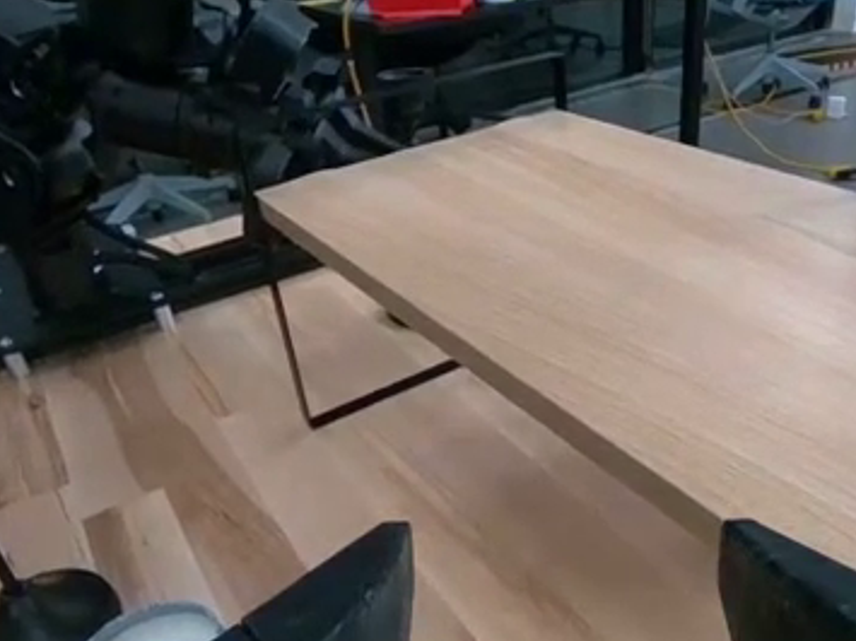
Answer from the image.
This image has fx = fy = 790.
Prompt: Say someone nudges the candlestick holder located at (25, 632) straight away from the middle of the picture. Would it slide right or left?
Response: Left.

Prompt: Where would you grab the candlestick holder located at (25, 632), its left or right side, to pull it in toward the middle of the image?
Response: Right.

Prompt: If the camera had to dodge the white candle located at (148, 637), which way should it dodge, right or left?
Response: Right.

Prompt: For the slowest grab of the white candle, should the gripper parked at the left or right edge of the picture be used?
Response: Right.

